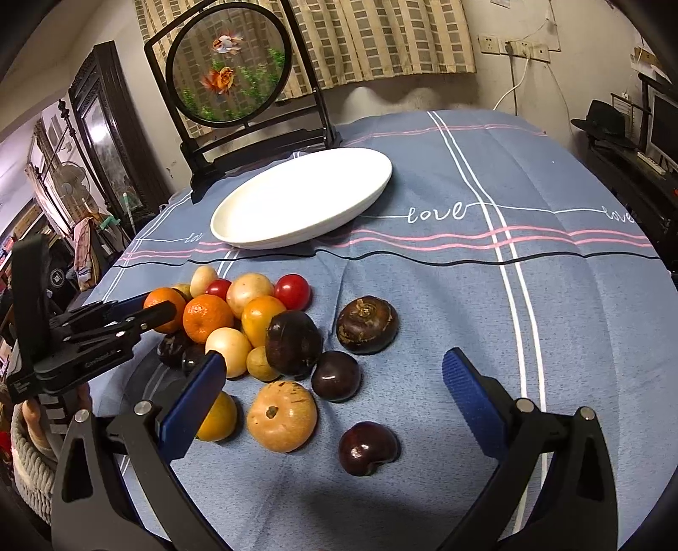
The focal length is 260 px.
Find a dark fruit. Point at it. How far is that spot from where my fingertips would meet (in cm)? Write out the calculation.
Where the fingertips would meet: pixel (338, 348), depth ≈ 12.9 cm
Dark fruit: pixel (336, 375), depth ≈ 14.6 cm
Ahead = object depth - fingertip depth = 14.6 - 12.9 = 1.7 cm
Right of the fingertips ≈ -0.1 cm
Down from the fingertips ≈ 2.2 cm
Straight-line distance = √(ahead² + right² + down²) = √(1.7² + (-0.1)² + 2.2²) = 2.8 cm
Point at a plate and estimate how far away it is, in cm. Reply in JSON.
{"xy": [303, 197], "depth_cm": 35.9}
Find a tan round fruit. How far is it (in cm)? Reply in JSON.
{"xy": [282, 416], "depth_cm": 12.9}
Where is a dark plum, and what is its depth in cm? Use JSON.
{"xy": [368, 447], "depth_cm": 11.1}
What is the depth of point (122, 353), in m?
0.129
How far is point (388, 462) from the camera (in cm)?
11.1
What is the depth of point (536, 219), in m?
0.193
